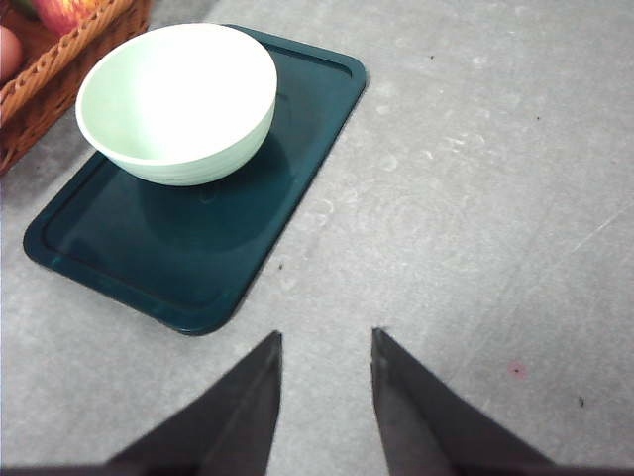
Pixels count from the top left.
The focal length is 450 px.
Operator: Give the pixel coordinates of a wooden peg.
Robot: not in the image
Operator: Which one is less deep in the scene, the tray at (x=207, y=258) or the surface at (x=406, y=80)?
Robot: the tray at (x=207, y=258)
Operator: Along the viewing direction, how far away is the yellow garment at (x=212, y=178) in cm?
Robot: not in the image
